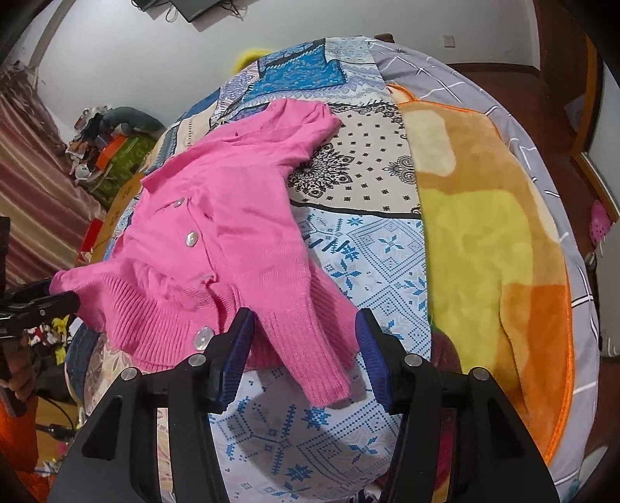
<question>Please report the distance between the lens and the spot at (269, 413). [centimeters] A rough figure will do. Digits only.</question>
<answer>10</answer>
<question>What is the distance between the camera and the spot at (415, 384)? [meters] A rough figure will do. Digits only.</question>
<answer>0.06</answer>
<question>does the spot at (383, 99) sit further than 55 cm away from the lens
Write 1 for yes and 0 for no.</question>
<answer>0</answer>
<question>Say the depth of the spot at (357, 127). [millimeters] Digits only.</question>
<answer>277</answer>
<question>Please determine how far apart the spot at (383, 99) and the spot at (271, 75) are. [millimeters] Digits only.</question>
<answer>409</answer>
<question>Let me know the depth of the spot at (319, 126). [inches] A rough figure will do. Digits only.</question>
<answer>11</answer>
